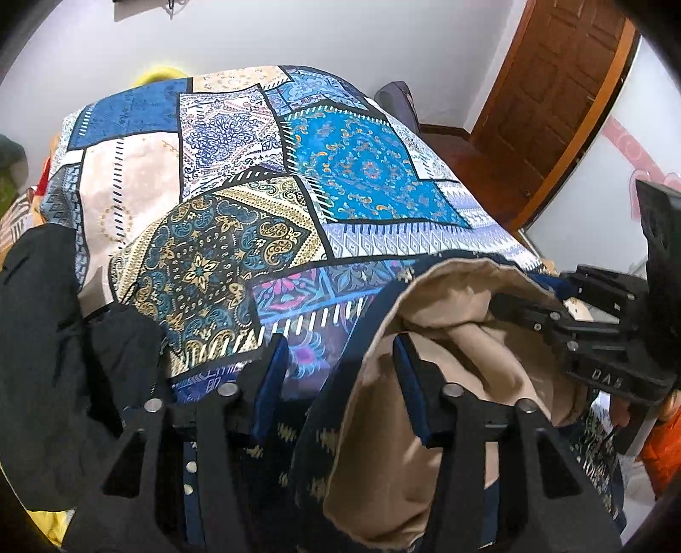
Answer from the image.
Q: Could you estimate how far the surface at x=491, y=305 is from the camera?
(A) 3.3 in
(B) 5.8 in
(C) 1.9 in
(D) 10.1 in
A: (B)
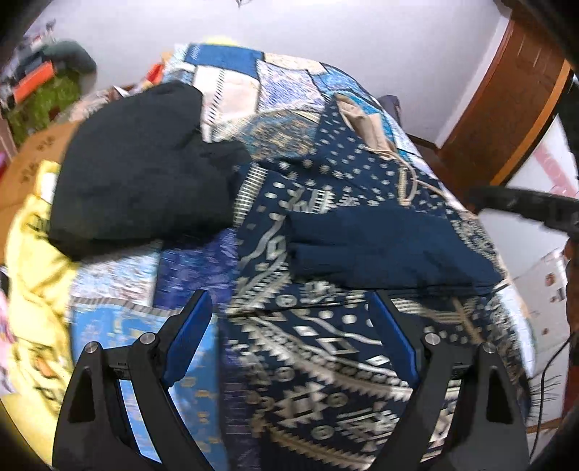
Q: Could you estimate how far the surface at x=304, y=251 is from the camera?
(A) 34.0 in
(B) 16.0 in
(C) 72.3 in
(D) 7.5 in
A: (D)
